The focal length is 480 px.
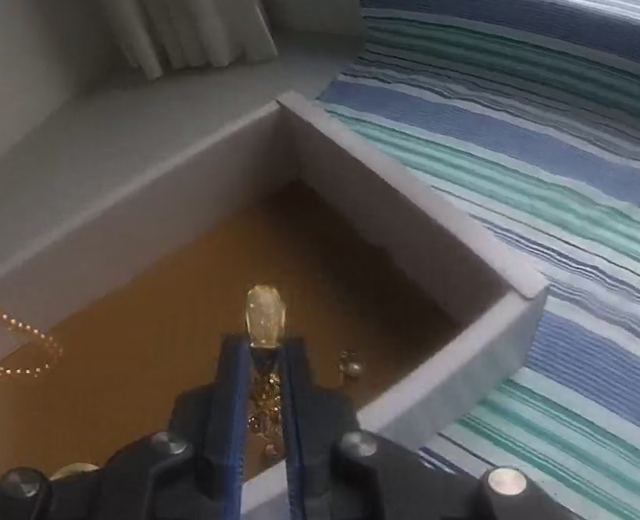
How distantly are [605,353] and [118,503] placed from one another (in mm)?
358

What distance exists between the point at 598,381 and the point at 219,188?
38.3cm

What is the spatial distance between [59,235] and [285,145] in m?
0.24

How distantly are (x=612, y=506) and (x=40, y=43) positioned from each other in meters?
1.05

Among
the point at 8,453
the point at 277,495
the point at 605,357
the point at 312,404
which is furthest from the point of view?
the point at 8,453

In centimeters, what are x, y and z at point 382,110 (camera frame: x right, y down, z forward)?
(7.8, -17.7, 55.5)

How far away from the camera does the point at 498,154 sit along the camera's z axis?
472mm

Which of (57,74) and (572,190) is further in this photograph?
(57,74)

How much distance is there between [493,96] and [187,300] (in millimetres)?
418

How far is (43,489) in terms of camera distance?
63mm

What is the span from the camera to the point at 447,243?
1.004 feet

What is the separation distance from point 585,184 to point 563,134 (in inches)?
3.11

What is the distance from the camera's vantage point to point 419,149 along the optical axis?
0.50 m

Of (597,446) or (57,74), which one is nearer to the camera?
(597,446)

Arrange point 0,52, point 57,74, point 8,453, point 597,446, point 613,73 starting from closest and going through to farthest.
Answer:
point 597,446
point 8,453
point 613,73
point 0,52
point 57,74

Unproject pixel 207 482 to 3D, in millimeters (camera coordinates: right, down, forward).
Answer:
(-18, 39, 75)

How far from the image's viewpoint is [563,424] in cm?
29.7

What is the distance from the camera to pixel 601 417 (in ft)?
0.95

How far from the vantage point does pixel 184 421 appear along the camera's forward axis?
0.292ft

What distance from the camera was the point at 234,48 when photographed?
716 millimetres

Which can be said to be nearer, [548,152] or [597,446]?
[597,446]

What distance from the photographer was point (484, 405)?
0.32 meters

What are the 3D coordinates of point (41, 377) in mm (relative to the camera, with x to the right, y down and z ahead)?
(-270, 123, 408)
